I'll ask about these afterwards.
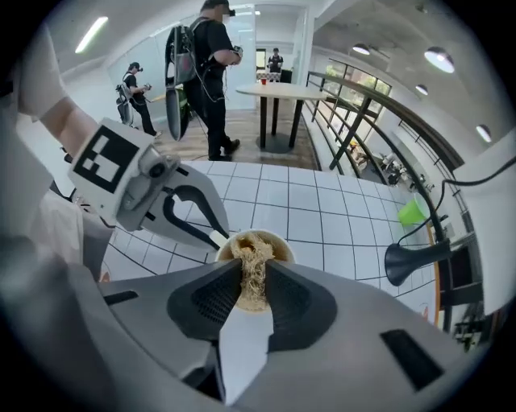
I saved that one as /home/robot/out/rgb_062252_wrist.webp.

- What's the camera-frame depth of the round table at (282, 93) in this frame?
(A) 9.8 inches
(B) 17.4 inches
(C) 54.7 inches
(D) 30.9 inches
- D
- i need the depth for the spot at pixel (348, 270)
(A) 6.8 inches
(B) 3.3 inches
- A
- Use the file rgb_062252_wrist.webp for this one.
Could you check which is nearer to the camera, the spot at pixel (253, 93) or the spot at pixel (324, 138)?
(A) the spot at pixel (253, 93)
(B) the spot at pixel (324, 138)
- A
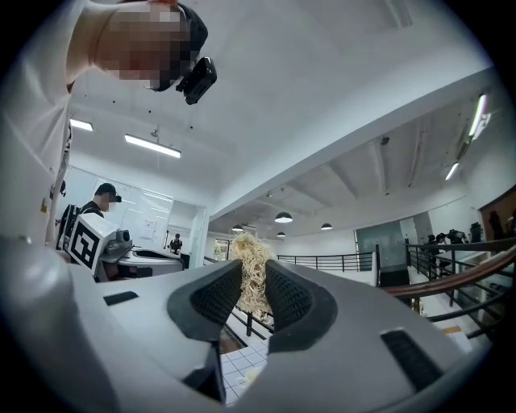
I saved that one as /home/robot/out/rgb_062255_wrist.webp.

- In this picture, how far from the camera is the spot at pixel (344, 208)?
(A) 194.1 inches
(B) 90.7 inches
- A
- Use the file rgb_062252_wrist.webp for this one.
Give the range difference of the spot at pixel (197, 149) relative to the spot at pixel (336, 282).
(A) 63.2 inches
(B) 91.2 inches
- A
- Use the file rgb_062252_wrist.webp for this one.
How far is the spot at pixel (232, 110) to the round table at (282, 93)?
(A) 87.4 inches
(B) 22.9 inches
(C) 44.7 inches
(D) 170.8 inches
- A
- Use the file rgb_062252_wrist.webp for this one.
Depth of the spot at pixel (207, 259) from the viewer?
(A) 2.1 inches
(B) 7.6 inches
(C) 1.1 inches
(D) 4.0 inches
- B
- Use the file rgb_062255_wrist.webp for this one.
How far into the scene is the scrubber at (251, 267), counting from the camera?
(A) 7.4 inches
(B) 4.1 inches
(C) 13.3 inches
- B
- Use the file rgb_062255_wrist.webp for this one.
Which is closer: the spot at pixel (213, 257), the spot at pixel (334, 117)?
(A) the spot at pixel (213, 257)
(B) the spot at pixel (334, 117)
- B
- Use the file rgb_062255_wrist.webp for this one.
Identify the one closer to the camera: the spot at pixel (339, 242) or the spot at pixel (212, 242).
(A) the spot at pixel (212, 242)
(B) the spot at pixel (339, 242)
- B
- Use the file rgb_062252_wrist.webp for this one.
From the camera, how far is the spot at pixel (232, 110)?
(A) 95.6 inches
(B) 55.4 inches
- A
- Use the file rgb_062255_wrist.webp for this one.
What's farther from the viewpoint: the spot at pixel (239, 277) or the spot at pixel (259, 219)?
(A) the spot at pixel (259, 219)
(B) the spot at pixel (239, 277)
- A
